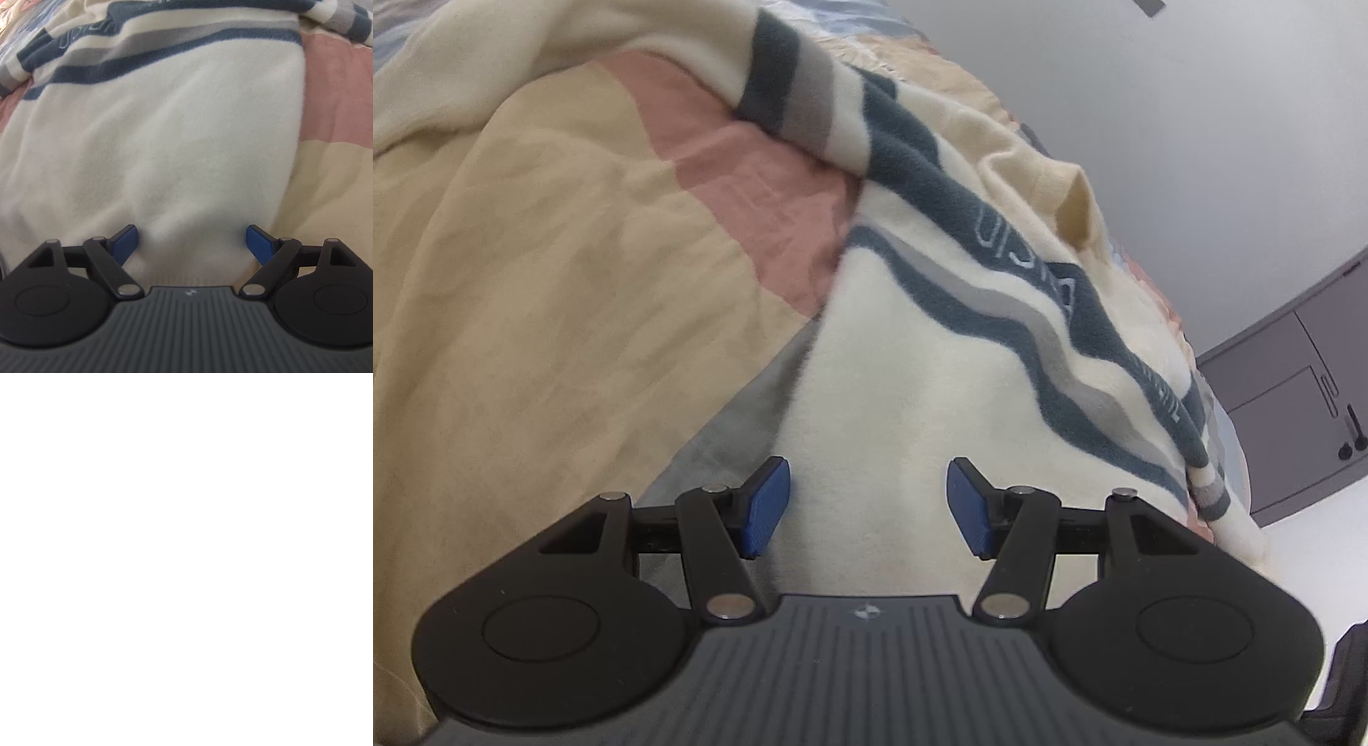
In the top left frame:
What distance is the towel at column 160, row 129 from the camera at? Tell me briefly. About 16.4 cm from the camera.
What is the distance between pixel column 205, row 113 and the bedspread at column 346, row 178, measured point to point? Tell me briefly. My estimate is 13.1 cm.
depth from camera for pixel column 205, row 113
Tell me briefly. I'd say 15.4 cm.
